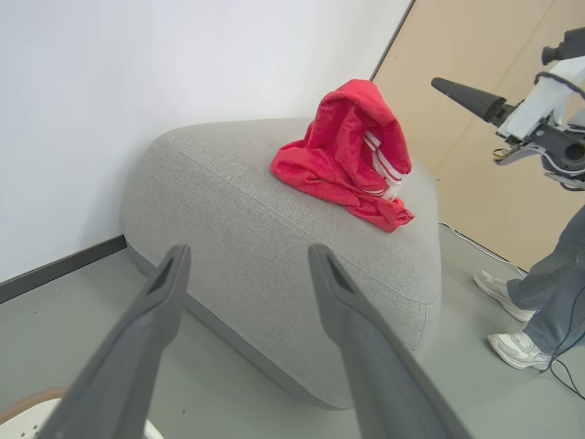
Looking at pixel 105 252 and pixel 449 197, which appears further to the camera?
pixel 449 197

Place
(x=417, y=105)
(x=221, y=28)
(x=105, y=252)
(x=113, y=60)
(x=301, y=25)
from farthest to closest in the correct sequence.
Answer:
(x=417, y=105)
(x=301, y=25)
(x=105, y=252)
(x=221, y=28)
(x=113, y=60)

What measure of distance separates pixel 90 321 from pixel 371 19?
1.236 metres

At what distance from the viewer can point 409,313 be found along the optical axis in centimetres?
40.0

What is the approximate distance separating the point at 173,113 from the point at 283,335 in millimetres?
431

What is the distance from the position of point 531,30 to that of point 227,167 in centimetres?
152.9

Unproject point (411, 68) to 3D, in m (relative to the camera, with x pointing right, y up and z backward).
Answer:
(0.569, 0.724, -1.466)

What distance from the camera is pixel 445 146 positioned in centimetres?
154.7

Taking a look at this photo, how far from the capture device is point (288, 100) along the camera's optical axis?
89.2 centimetres

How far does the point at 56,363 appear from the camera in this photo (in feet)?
1.319

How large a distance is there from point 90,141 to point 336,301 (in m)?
0.476

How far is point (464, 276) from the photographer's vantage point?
1.322m

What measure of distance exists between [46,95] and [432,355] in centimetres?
97.2

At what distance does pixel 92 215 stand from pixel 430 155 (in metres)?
1.549

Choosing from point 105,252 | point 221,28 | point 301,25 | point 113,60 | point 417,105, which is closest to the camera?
point 113,60

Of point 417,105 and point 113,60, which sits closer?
point 113,60

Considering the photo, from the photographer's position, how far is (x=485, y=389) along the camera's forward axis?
31.74 inches

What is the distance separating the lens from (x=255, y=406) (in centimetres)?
50.8

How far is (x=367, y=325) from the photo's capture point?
79 mm

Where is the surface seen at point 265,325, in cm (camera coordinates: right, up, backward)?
(-4.0, -15.7, -44.3)

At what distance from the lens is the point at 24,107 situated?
0.304m

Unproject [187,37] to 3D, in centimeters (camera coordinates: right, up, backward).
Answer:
(-16.9, 29.6, -45.2)
